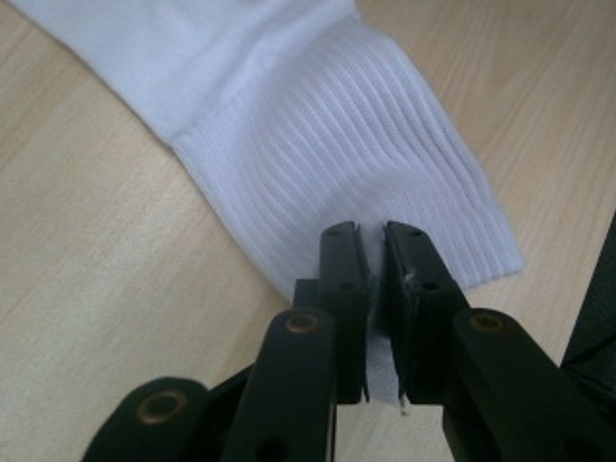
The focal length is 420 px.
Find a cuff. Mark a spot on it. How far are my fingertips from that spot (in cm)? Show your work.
Where the fingertips would meet: pixel (366, 258), depth ≈ 11.4 cm
Cuff: pixel (347, 135), depth ≈ 13.6 cm
Forward = object depth − fingertip depth = 13.6 − 11.4 = 2.2 cm
Right of the fingertips ≈ -0.4 cm
Down from the fingertips ≈ -3.9 cm
Total distance = √(forward² + right² + down²) = √(2.2² + (-0.4)² + (-3.9)²) = 4.5 cm
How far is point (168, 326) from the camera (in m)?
0.123
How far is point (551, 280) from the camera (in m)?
0.161
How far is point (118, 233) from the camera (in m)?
0.123
